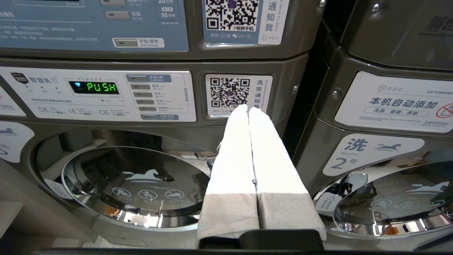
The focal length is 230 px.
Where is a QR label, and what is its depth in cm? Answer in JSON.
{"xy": [233, 90], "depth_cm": 35.9}
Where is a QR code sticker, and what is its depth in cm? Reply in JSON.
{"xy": [231, 14], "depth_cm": 27.2}
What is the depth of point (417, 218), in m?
0.704
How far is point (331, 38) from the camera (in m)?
0.371
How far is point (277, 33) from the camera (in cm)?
29.0
